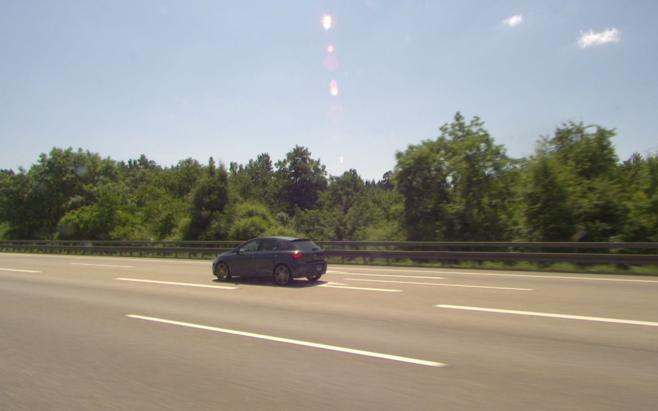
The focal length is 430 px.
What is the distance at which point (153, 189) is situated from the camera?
73.3 m

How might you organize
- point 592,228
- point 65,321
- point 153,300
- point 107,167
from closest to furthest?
point 65,321
point 153,300
point 592,228
point 107,167

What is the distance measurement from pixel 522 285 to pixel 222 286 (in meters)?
8.72

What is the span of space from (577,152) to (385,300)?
62.7 ft

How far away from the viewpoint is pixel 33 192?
2014 inches

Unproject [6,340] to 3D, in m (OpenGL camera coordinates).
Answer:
(-4.64, -1.88, -6.23)

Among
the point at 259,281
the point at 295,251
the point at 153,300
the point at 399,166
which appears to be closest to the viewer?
the point at 153,300

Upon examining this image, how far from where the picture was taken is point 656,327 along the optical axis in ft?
21.4

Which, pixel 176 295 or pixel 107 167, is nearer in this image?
pixel 176 295

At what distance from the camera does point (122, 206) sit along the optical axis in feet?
169

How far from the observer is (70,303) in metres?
9.68

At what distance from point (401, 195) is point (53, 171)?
49.2 meters

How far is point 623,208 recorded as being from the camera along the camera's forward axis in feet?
67.0

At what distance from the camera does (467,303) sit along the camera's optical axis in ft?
30.0

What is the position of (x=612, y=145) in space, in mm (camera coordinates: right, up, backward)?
(15464, 3149, -22920)

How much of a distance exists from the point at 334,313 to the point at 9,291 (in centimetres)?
953

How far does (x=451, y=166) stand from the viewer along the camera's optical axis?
80.8ft

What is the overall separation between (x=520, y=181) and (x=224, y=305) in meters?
18.5

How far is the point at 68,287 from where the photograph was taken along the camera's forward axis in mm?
12524

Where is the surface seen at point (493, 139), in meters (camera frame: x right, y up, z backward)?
(10.12, 3.88, -26.19)

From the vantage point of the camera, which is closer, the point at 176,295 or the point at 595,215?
the point at 176,295

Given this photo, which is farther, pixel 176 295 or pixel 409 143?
pixel 409 143

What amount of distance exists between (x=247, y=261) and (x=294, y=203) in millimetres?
62059
